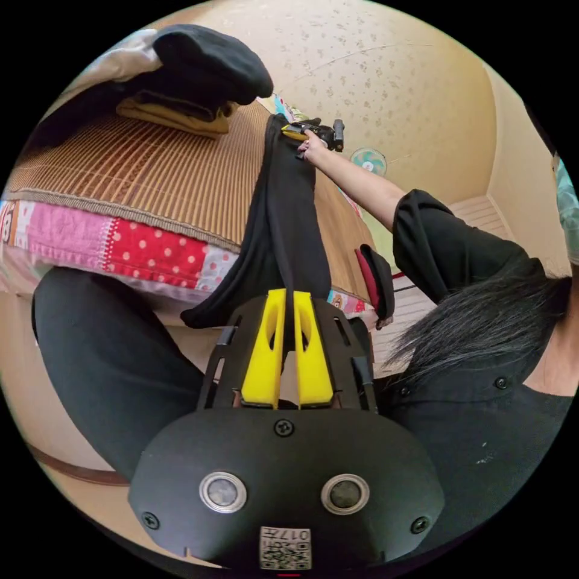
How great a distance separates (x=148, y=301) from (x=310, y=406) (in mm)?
272

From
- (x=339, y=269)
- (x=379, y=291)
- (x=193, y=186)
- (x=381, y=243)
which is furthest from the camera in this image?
(x=381, y=243)

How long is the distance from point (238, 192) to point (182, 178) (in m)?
0.10

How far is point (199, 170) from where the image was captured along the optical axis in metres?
0.20

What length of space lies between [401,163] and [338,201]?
127.9 centimetres

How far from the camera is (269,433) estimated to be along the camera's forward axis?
0.143 ft

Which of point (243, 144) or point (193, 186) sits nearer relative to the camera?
point (193, 186)

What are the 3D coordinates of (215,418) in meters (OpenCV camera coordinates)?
(-0.027, 0.042, 0.046)

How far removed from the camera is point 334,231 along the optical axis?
24.58 inches

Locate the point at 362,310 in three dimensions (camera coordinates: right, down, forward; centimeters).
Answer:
(30.5, 6.7, 71.3)

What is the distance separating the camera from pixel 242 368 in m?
0.07

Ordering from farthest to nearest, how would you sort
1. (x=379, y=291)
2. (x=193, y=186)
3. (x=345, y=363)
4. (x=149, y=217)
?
(x=379, y=291) → (x=193, y=186) → (x=149, y=217) → (x=345, y=363)

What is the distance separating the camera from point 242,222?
246 millimetres

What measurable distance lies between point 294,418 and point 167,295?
0.22m

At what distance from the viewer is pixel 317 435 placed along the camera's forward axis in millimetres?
43

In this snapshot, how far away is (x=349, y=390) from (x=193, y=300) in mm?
247

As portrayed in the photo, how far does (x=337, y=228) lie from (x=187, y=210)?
0.61 m

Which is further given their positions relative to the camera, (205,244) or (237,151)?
(237,151)

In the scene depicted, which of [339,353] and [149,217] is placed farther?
[149,217]

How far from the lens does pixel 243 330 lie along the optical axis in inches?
3.42

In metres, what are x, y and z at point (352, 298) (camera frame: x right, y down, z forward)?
(0.215, 0.012, 0.599)

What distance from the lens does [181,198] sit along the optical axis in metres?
0.17

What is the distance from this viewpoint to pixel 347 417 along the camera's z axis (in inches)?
1.89
